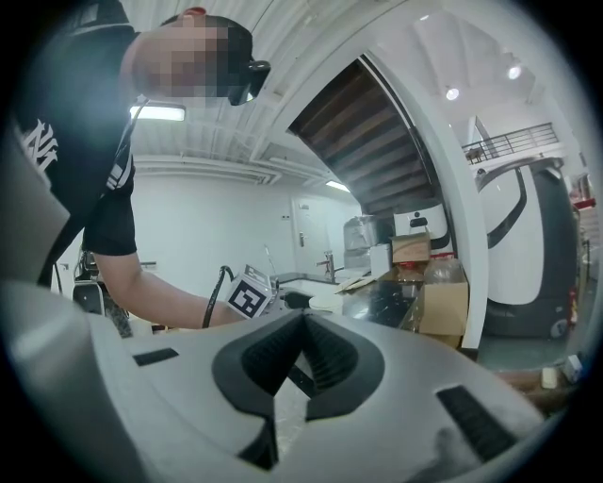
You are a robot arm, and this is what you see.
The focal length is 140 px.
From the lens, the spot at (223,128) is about 1.5 m away.
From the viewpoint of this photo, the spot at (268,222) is 3.0 m away.
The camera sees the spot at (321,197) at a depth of 4.0 m.
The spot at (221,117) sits 1.4 m from the camera.
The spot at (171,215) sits 2.0 m from the camera.
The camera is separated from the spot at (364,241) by 1.7 m.
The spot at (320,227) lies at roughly 3.8 m from the camera.
